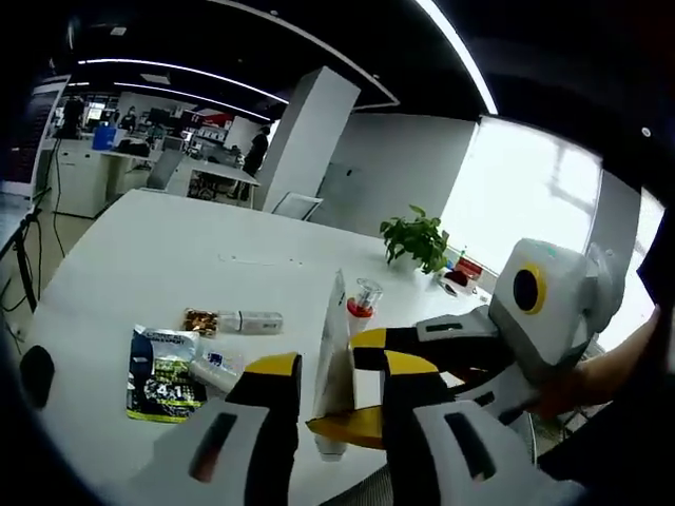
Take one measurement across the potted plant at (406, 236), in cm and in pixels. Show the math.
Real size ≈ 36.8 cm
Endpoints: (379, 229), (446, 246)
Apparent size = sqrt((446 - 379)^2 + (246 - 229)^2) = 69 px
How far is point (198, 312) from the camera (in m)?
0.336
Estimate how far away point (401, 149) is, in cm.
302.2
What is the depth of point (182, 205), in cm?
77.8
